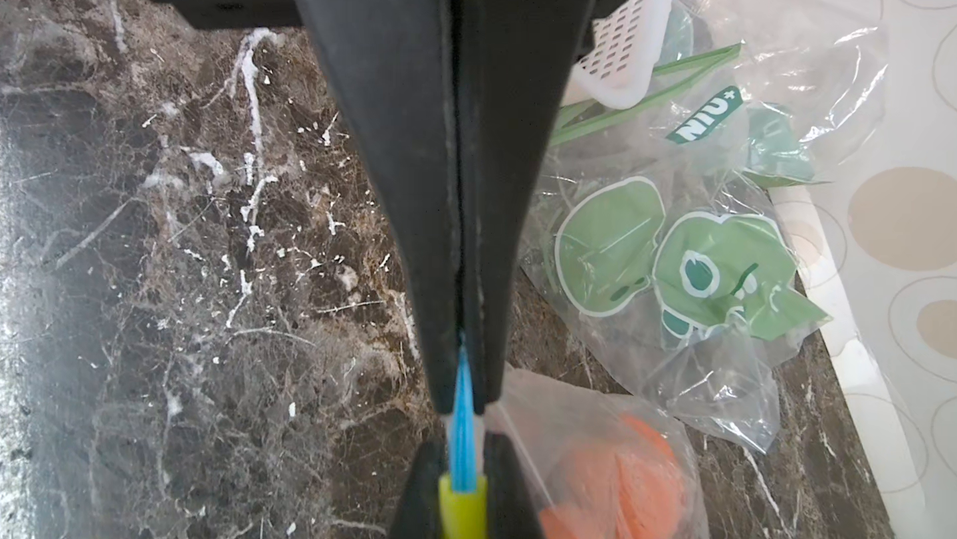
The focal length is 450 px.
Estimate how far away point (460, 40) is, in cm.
7.0
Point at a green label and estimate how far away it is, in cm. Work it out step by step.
Location: (698, 127)
Edges: (677, 143), (739, 90)
Span in pixels = sqrt((739 - 677)^2 + (143 - 90)^2) = 82 px
True span: about 6.5 cm
Distance = focal length * true span / span in pixels = 450 * 6.5 / 82 = 35.7 cm
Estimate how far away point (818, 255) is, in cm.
54.7
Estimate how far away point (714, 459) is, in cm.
39.0
